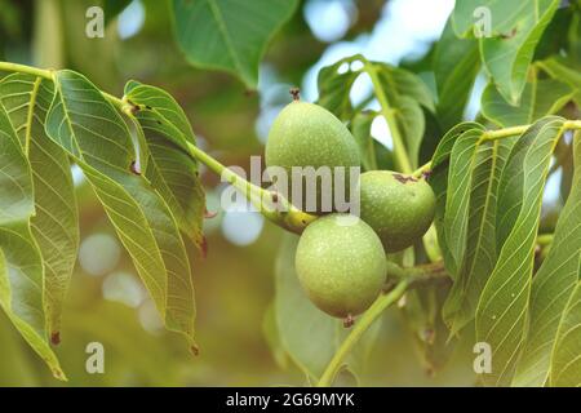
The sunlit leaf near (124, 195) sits 0.574 m from the camera.
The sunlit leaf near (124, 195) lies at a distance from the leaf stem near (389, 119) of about 0.203 m.
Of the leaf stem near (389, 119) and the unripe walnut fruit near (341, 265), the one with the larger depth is the leaf stem.
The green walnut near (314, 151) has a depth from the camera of 0.608 m.
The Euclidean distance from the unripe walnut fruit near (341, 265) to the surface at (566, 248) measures 0.091 m.
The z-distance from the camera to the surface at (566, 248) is 0.576 m.
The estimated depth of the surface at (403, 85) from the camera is 0.762 m.
